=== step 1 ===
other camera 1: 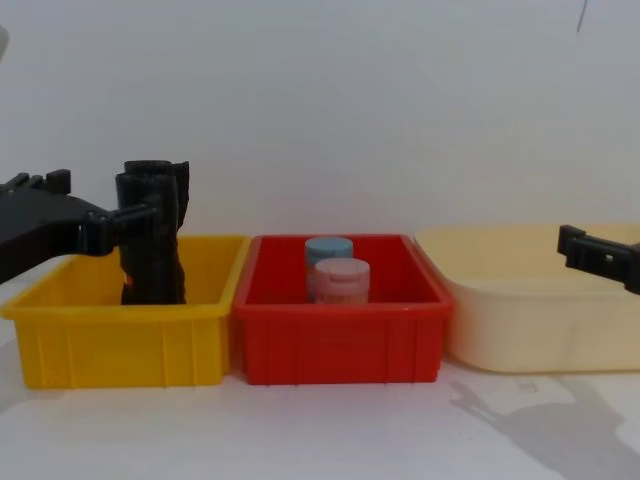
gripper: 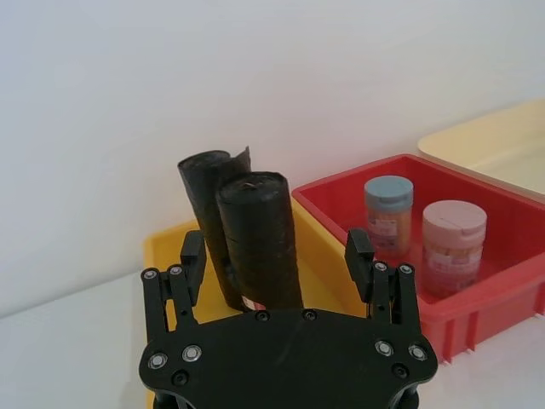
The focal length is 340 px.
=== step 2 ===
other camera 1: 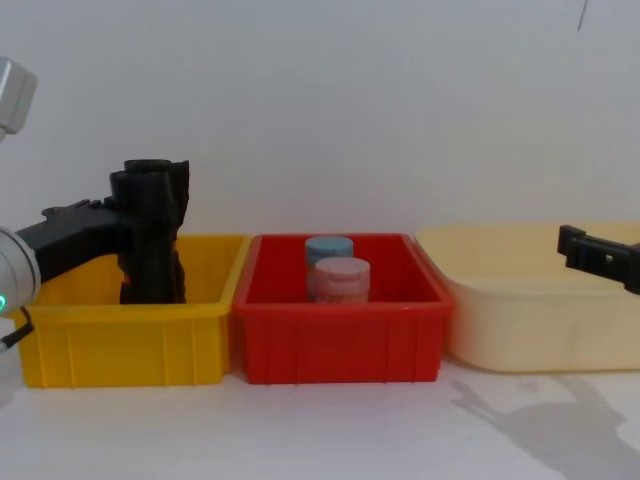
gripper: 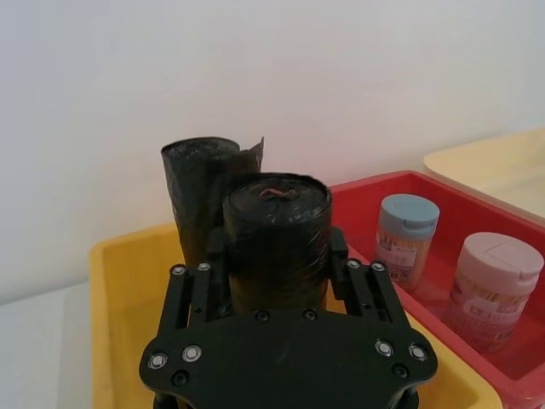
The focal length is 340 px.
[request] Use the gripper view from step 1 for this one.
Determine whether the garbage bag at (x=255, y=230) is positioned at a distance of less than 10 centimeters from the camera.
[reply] Nope
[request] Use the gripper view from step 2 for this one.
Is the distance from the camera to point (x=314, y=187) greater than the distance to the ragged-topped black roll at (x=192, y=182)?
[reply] Nope
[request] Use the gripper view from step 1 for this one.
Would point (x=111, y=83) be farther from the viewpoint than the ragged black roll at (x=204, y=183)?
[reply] Yep
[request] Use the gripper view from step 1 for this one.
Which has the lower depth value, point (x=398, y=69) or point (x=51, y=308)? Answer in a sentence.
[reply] Point (x=51, y=308) is the nearer one.
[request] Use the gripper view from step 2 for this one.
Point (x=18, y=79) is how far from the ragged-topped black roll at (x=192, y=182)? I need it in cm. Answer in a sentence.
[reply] They're about 19.2 centimeters apart.
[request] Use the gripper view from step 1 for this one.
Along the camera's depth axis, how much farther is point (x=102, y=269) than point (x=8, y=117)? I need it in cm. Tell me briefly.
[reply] Approximately 9.9 centimeters.
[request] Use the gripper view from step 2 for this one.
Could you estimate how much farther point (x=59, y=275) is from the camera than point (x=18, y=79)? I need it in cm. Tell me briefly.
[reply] Approximately 7.8 centimeters.
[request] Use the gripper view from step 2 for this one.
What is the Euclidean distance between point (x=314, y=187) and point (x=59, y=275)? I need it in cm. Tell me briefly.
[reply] Just about 31.2 centimeters.
